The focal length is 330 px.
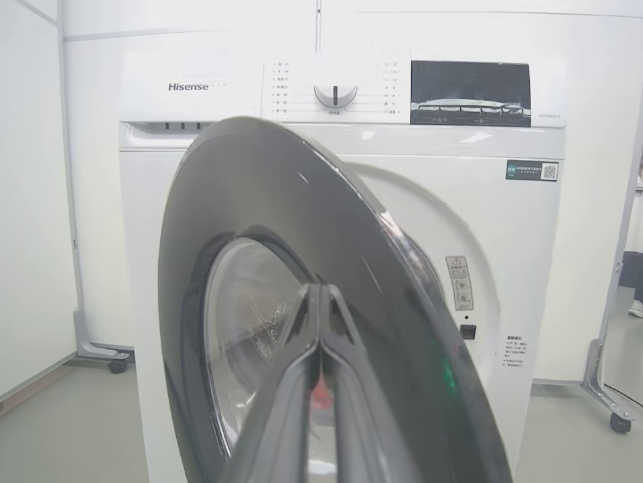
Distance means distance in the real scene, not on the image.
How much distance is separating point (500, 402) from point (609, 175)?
0.796 metres

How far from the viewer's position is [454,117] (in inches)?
15.26

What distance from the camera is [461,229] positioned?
41.3 cm

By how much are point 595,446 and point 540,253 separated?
0.799 m

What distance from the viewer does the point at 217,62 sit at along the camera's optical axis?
1.306 ft

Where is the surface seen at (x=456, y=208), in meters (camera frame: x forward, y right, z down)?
(0.400, 0.162, -0.038)

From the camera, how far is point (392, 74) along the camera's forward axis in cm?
38.8

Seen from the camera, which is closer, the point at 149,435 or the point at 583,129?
the point at 149,435

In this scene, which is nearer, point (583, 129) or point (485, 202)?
point (485, 202)

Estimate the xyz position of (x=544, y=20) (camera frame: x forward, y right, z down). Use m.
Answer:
(0.822, 0.553, -0.549)

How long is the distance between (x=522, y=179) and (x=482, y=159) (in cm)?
5.2

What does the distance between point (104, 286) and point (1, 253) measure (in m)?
0.264

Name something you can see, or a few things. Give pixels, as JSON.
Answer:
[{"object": "door", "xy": [314, 282]}]

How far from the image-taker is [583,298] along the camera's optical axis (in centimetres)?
96.5

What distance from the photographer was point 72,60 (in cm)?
88.0

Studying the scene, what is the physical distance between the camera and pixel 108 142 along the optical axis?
2.994ft

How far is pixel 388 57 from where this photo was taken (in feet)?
1.278
